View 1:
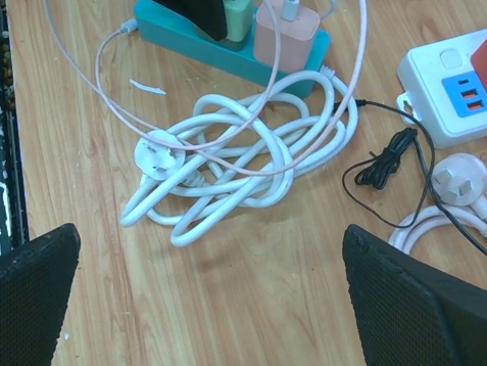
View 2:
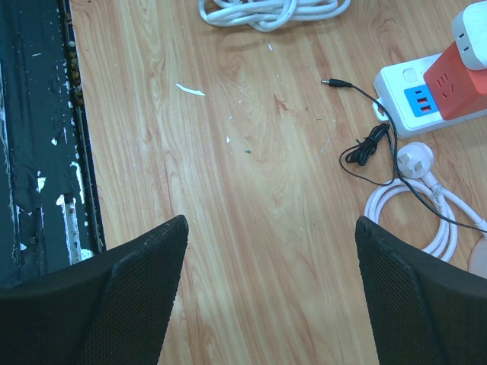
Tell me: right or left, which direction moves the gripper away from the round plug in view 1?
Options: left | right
right
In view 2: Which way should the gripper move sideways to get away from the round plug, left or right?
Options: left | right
left
